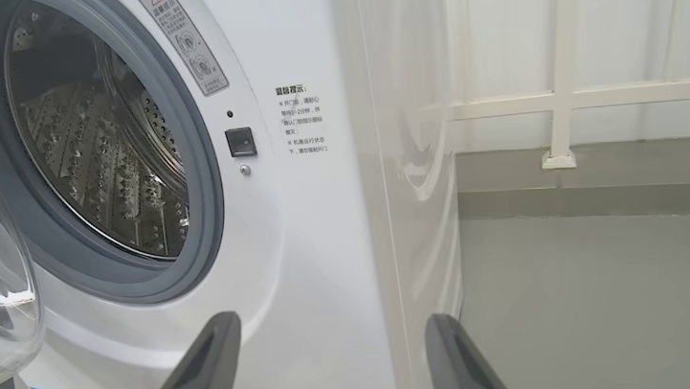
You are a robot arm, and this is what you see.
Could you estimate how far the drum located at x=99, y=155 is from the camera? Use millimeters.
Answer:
745
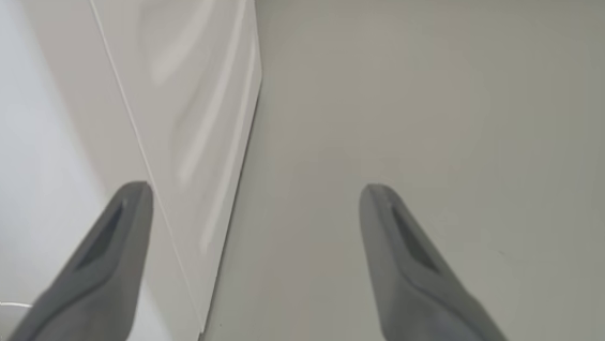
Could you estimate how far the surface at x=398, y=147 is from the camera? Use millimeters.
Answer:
676
